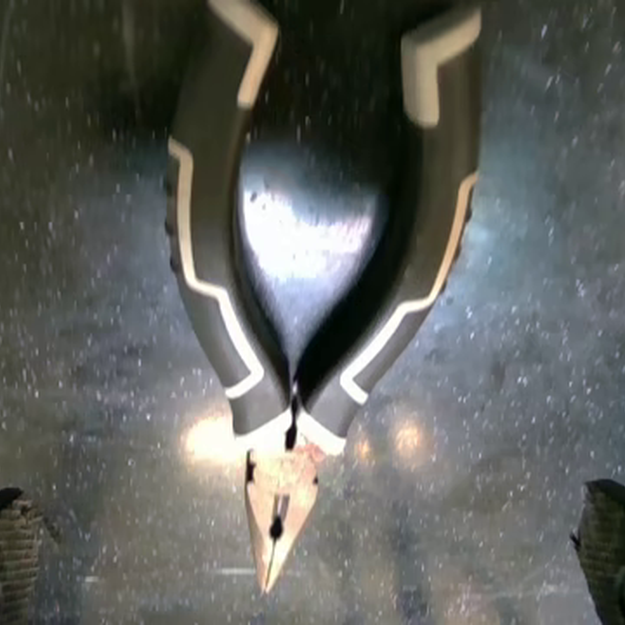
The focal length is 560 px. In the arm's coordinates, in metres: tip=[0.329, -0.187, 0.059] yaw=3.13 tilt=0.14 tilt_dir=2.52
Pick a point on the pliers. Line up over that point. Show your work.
Pliers: pixel (292, 410)
Where the gripper would land: (286, 393)
Gap right in the image ≈ 0.001 m
Gap up in the image ≈ -0.013 m
Image right, in the arm's axes = (cos(yaw), sin(yaw)) = (cos(3.13), sin(3.13)) = (-1.000, 0.012)
Image up, in the arm's axes = (-sin(yaw), cos(yaw)) = (-0.012, -1.000)
Move = gap right · image right + gap up · image up = 0.001 · (-1.000, 0.012) + (-0.013) · (-0.012, -1.000) = (-0.001, 0.013) m
Target = tip + move = (0.329, -0.187) + (-0.001, 0.013) = (0.328, -0.174) m
Length of the move = √((-0.001)² + 0.013²) = 0.013 m
Lined up to begin with (within 0.02 m)? 0.013 < 0.02, so yes
